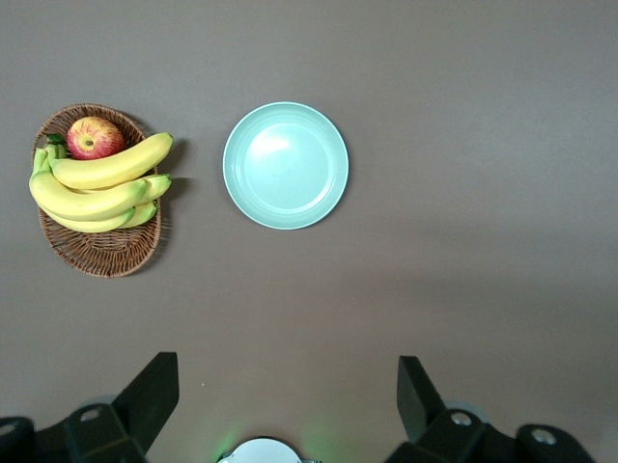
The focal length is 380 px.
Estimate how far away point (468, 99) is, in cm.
58.1
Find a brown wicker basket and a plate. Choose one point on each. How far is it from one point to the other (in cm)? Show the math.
Brown wicker basket: pixel (117, 253), depth ≈ 64.1 cm
Plate: pixel (286, 153), depth ≈ 60.3 cm
Gap across the image ≈ 33.6 cm
Depth gap = 64.1 − 60.3 = 3.8 cm
Distance = √(gap across the image² + depth gap²) = √(33.6² + 3.8²) = 33.8 cm
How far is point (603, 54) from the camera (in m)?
0.563
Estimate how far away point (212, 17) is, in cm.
57.2
